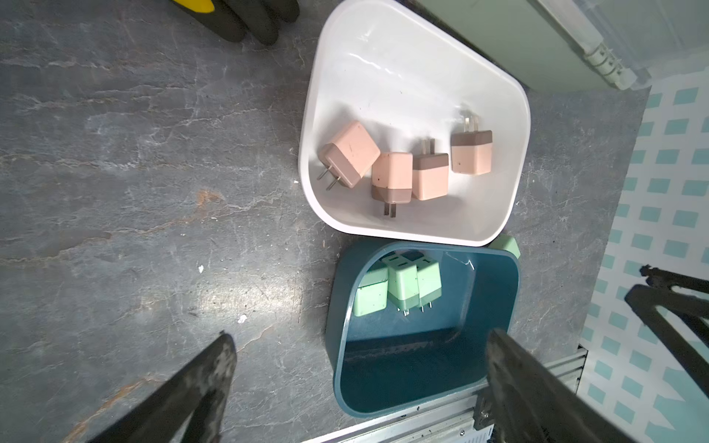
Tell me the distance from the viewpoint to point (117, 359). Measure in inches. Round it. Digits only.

8

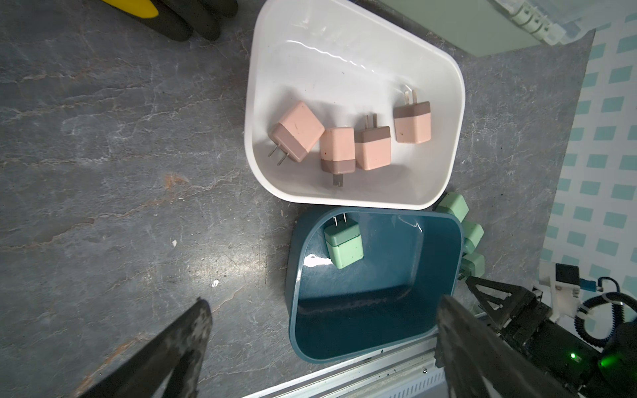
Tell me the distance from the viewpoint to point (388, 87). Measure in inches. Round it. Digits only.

11

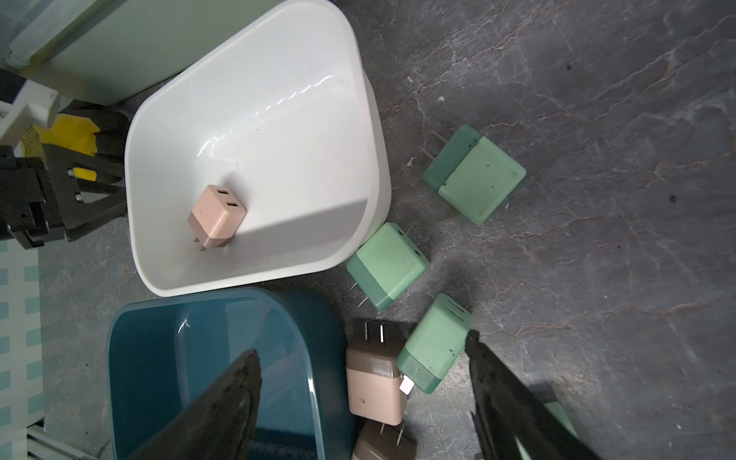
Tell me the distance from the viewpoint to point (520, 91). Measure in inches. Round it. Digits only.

7

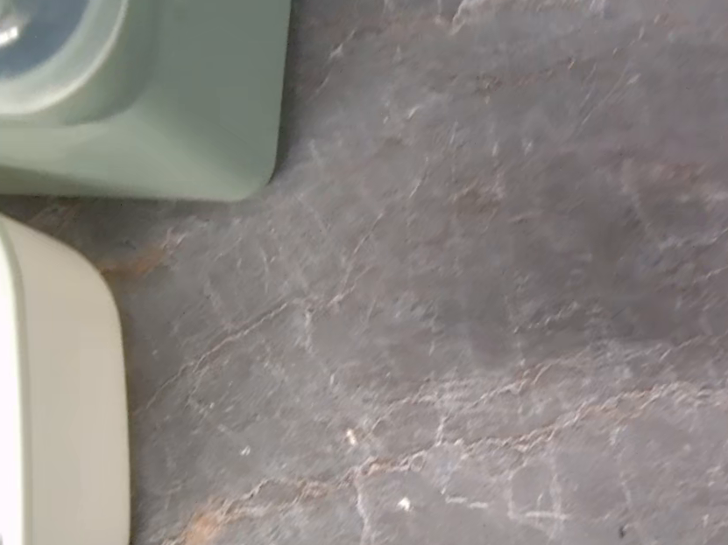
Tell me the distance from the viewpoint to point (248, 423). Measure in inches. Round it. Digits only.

9

